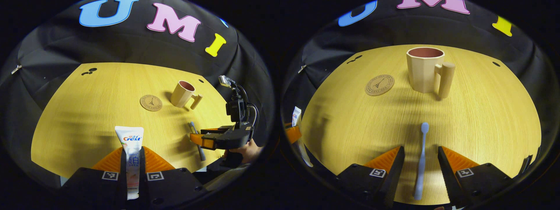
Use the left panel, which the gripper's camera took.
In this image, is the point at column 132, row 46 over 0.7 m away from the camera? True or false? False.
In this image, is the point at column 167, row 164 over 0.044 m away from the camera? True or false? True.
In this image, is the toothpaste near column 131, row 157 over 0.15 m away from the camera? True or false? False.
In this image, is the point at column 197, row 164 over 0.4 m away from the camera? True or false? False.
In this image, is the point at column 98, row 167 over 0.04 m away from the camera? True or false? True.
In this image, is the point at column 91, row 109 over 0.58 m away from the camera? True or false? False.
